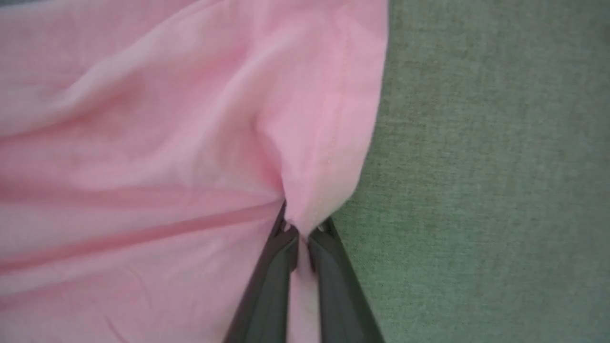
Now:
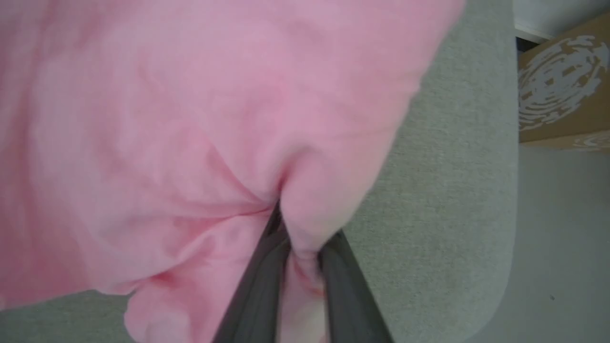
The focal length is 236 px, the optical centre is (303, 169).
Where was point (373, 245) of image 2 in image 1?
[509, 326]
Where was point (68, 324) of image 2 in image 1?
out of view
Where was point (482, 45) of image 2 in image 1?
out of view
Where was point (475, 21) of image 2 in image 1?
out of view
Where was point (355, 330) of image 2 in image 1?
on the gripper
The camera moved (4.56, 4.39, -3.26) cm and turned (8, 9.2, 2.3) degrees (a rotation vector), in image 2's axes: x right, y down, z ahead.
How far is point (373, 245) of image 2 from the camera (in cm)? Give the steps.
Match in image 1: (509, 326)
Lens distortion: too large to triangulate
Depth ≈ 15.0 cm
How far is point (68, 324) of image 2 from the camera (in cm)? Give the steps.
Match in image 1: out of view, so can't triangulate
Depth ≈ 12.2 cm
